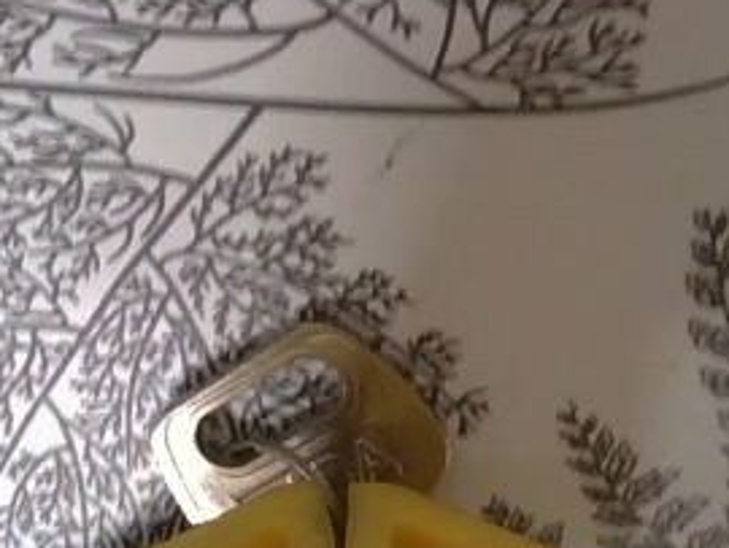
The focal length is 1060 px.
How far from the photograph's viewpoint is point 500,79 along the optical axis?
83 millimetres

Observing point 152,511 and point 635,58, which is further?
point 152,511

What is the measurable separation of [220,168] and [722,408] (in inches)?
1.86

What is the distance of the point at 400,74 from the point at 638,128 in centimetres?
1.9

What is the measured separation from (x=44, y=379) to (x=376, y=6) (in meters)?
0.049

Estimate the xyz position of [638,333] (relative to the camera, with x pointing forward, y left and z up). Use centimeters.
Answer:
(9.1, -2.3, -0.5)

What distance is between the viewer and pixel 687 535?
0.098m

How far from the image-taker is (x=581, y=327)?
0.091 metres

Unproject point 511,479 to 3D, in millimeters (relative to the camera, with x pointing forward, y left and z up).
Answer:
(98, -13, -18)

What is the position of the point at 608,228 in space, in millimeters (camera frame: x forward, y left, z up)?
(87, -20, 4)

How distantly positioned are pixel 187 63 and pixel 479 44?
2.4 centimetres

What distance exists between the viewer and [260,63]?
0.086m

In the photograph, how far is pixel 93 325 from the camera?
0.098m

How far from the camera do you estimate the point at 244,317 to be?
96 millimetres

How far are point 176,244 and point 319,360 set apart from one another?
0.016m

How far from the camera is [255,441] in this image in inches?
3.94

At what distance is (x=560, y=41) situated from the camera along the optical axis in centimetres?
8.1

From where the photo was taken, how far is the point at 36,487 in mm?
107

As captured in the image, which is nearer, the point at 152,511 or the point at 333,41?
the point at 333,41
